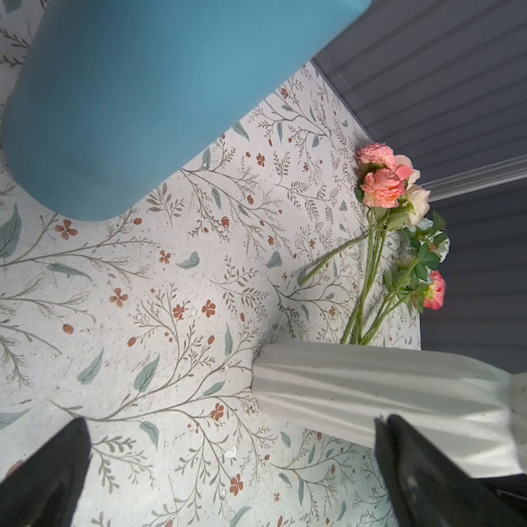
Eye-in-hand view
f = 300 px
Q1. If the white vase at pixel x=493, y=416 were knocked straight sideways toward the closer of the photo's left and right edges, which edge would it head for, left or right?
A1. right

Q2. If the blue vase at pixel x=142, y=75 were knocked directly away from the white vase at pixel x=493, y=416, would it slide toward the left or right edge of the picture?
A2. left

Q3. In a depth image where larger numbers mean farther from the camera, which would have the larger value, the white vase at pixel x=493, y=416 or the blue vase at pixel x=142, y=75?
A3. the white vase

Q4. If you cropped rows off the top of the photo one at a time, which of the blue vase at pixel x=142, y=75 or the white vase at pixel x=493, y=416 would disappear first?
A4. the blue vase

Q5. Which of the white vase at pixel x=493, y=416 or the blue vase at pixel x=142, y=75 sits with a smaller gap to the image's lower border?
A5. the white vase

